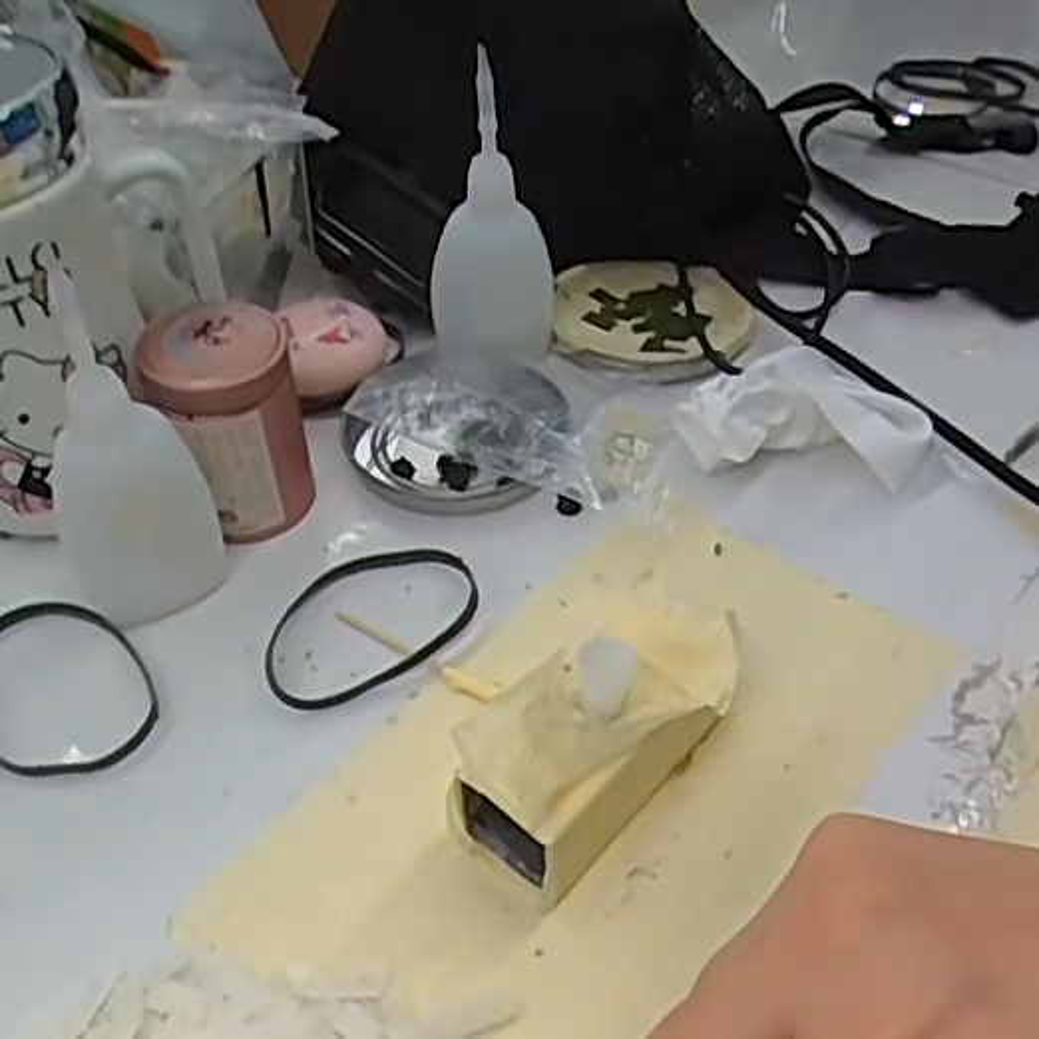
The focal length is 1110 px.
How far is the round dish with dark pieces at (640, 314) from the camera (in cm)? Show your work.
Edges: (553, 315), (753, 327)
Physical span ~ 8.0 cm
Span in the image = sqrt((753 - 553)**2 + (327 - 315)**2) = 200 px
Distance from the camera = focal length * physical span / span in the image = 1110 * 8.0 / 200 = 44.4 cm
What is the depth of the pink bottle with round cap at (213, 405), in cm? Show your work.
Edges: (201, 301), (247, 542)
Physical span ~ 7.9 cm
Span in the image = sqrt((247 - 201)**2 + (542 - 301)**2) = 245 px
Distance from the camera = focal length * physical span / span in the image = 1110 * 7.9 / 245 = 35.8 cm
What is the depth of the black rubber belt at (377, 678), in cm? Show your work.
Edges: (265, 672), (470, 569)
Physical span ~ 7.0 cm
Span in the image = sqrt((470 - 265)**2 + (672 - 569)**2) = 229 px
Distance from the camera = focal length * physical span / span in the image = 1110 * 7.0 / 229 = 33.9 cm
